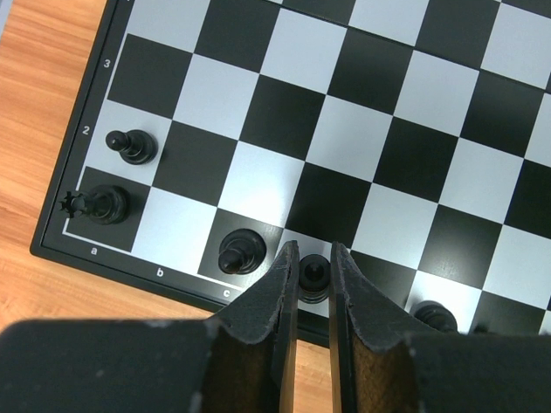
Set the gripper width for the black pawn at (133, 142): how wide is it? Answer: 0.014 m
